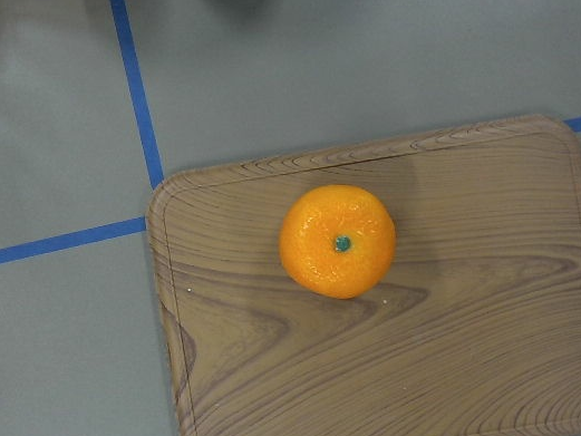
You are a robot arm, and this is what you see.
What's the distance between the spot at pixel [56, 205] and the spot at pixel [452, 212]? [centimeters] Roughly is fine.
The distance is about 27cm.
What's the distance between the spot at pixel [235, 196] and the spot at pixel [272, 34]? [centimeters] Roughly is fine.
The distance is about 12cm.
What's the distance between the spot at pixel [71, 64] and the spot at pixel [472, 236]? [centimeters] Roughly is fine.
The distance is about 30cm.
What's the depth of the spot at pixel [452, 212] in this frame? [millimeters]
It's 347mm away.
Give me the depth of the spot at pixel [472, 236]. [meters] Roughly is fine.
The camera is 0.35m from the spot at pixel [472, 236].
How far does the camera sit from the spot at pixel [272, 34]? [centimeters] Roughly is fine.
I'd estimate 37cm.
